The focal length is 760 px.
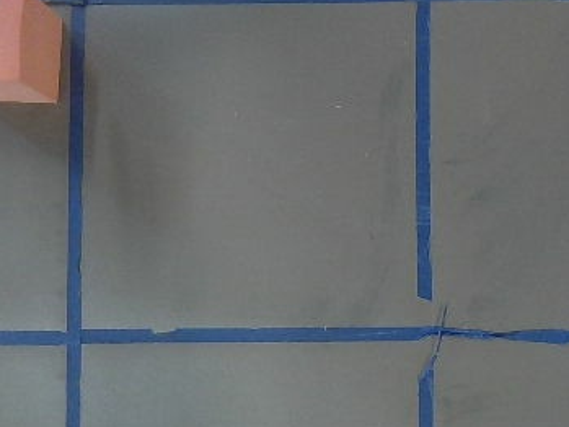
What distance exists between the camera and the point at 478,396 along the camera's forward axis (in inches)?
19.86

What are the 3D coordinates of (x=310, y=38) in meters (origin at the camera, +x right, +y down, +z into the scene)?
(0.019, -0.123, 0.546)

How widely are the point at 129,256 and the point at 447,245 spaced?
0.728ft

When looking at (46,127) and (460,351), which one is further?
(46,127)

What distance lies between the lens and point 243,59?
0.55 metres

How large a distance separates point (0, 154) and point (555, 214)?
391 mm

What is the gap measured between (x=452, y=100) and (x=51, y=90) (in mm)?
277

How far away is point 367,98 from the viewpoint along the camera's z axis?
21.13 inches

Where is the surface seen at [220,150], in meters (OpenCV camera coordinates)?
(-0.044, -0.043, 0.543)

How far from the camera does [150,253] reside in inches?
21.23

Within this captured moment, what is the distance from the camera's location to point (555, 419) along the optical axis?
0.50m

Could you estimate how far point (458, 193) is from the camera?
0.52m

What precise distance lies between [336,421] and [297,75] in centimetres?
24.3

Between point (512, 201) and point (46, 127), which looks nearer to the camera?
point (512, 201)

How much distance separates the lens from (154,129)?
54.9 cm

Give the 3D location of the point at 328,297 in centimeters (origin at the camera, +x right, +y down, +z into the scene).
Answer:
(3.1, 5.8, 52.3)

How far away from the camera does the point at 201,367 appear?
1.726 feet

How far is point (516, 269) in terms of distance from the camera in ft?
1.68

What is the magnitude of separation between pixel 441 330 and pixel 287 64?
215 mm

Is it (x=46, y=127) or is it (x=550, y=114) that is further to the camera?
(x=46, y=127)

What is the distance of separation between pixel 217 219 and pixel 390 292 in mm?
131
